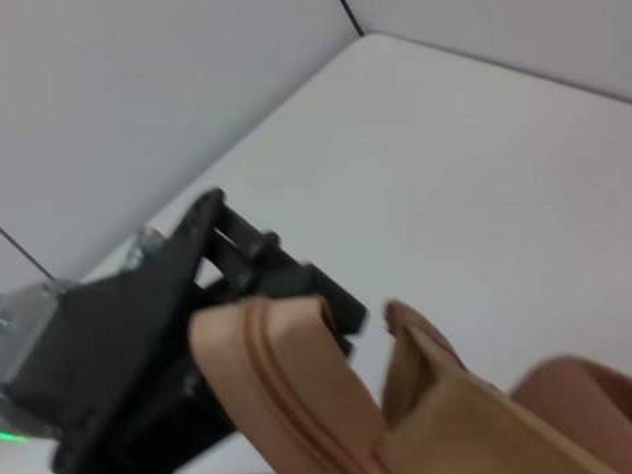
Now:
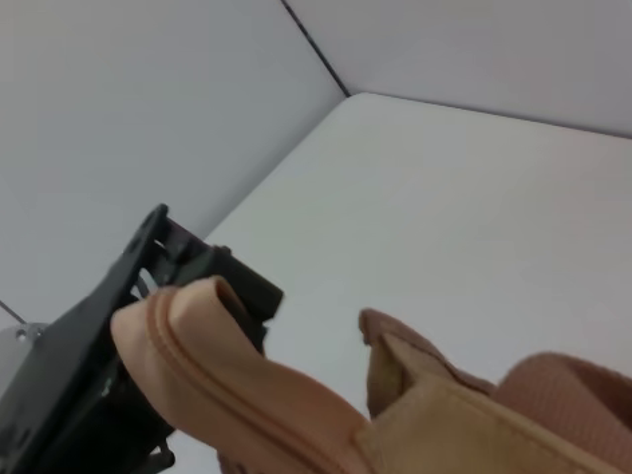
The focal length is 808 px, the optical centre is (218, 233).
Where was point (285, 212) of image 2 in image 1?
[290, 153]
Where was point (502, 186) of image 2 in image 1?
[513, 147]
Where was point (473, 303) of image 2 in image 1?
[473, 264]
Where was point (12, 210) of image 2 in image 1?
[14, 132]
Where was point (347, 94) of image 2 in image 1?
[361, 33]
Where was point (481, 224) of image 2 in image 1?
[488, 184]
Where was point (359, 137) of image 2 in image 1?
[370, 81]
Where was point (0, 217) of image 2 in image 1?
[1, 138]
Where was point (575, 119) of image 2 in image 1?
[592, 84]
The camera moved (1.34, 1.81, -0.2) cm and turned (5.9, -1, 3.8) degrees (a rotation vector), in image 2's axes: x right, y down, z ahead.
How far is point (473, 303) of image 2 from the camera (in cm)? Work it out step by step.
In image 1: (473, 264)
Lens distortion: small
Corrected for the turn = (473, 264) rotated by (-5.9, 1, -3.8) degrees = (495, 331)
Shift in y = 331 - 303 = 28 px
Pixels from centre = 331 - 233 = 98 px
Depth = (focal length * move down - pixels from centre * move ahead) / shift = (808 * 1.81 - 98 * (-0.2)) / 28 = (1462.48 - (-19.6)) / 28 = 1482.08 / 28 = 52.9 cm
